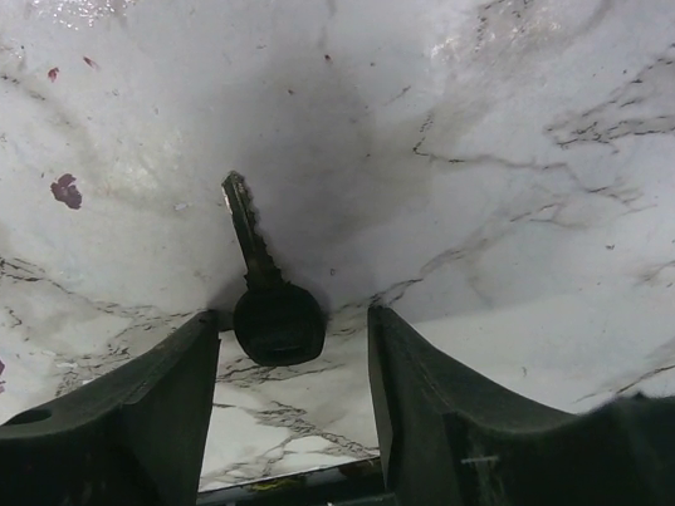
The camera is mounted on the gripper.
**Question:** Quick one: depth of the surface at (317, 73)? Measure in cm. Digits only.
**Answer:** 11.0

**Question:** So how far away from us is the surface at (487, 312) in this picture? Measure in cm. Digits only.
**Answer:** 15.2

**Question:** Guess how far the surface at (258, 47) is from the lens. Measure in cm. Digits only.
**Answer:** 10.6

